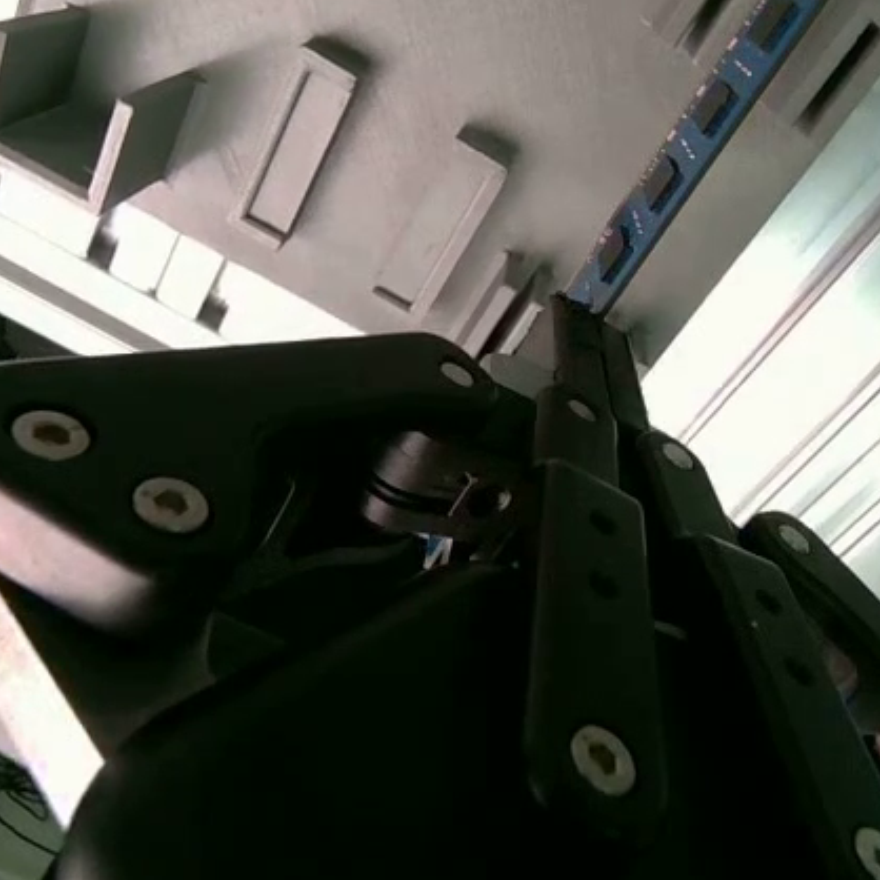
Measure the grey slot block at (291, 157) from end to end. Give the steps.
True span: about 5.6 cm
Opposite edges: (258, 239), (331, 62)
Span in the image = sqrt((331 - 258)^2 + (239 - 62)^2) = 191 px
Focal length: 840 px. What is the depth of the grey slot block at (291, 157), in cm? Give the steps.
Distance = focal length * true span / span in the image = 840 * 5.6 / 191 = 24.6 cm
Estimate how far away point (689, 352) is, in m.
0.274
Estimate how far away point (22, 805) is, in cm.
171.8
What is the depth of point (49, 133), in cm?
22.6
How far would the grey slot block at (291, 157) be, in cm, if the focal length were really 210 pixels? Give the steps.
Distance = focal length * true span / span in the image = 210 * 5.6 / 191 = 6.2 cm
